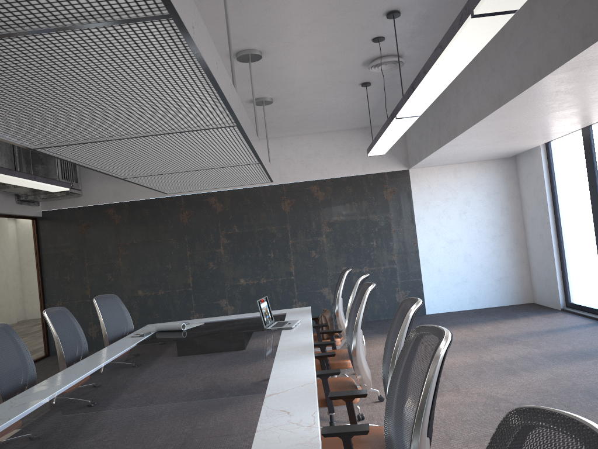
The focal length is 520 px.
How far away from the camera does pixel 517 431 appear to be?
98 centimetres

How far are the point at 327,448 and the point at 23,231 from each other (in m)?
7.76

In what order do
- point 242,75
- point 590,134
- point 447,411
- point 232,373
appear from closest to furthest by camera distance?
point 232,373 < point 447,411 < point 242,75 < point 590,134

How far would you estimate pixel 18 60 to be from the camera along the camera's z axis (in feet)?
6.40

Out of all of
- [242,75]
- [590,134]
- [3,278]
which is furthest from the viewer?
[3,278]

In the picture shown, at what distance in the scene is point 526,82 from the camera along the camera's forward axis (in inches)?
166

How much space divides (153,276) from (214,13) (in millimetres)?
5949

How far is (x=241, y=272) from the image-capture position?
29.7 feet

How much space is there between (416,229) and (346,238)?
4.03 feet

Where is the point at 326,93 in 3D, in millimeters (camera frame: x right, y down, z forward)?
(356, -1675, 6646)

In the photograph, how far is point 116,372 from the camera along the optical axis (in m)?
3.65

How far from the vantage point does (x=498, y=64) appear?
4.74 metres

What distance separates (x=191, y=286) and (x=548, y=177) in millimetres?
6107

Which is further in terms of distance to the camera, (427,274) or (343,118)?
(427,274)

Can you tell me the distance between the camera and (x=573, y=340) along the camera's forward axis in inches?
239

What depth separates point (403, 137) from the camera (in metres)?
9.08

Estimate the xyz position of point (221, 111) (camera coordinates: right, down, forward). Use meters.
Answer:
(-0.45, -0.65, 2.99)

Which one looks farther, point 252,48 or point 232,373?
point 252,48

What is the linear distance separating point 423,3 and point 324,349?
299 centimetres

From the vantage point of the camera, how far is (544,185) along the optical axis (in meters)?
8.07

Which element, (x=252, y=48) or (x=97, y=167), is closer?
(x=97, y=167)

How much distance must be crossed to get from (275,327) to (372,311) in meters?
4.65

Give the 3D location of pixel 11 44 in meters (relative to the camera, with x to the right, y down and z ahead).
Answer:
(-1.00, -0.63, 1.80)
